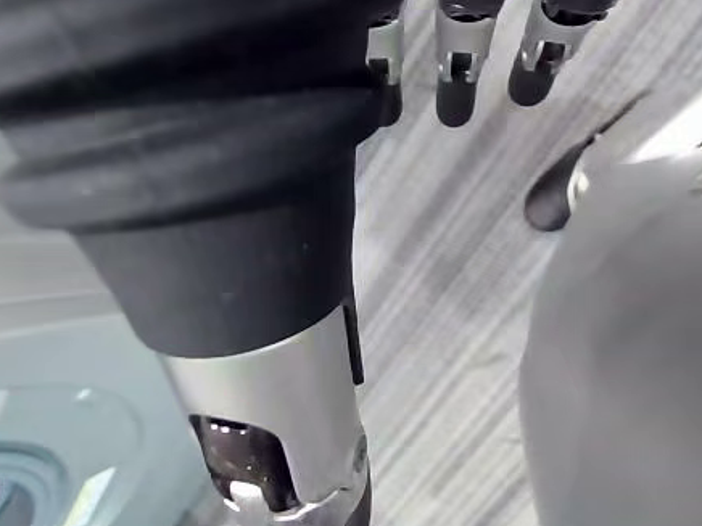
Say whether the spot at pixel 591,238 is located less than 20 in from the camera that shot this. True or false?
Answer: True
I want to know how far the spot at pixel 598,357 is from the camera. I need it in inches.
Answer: 5 in
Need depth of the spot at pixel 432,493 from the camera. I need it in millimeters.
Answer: 637 mm
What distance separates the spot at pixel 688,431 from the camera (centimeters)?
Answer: 8 cm
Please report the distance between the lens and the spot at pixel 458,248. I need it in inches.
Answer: 23 in
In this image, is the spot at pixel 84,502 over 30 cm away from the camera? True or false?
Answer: True
